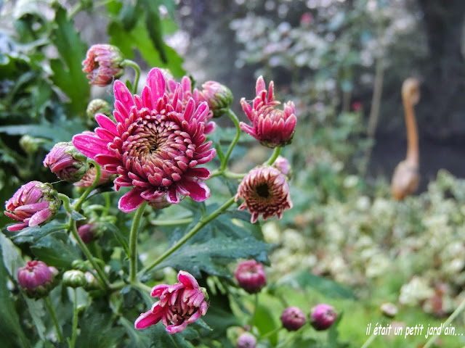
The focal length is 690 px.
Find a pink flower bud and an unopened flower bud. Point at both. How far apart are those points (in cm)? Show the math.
Pink flower bud: at (176, 304), depth ~ 22.7 cm
Unopened flower bud: at (32, 205), depth ~ 22.9 cm
Difference across the image ~ 5.8 cm
Depth difference = 22.9 - 22.7 = 0.2 cm
Straight-line distance = sqrt(difference across the image**2 + depth difference**2) = sqrt(5.8**2 + 0.2**2) = 5.8 cm
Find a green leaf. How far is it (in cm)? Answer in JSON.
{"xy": [70, 61], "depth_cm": 37.9}
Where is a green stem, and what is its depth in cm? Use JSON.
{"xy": [189, 235], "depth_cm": 27.7}
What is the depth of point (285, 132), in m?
0.258
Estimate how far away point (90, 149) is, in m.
0.233
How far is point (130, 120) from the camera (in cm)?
23.1
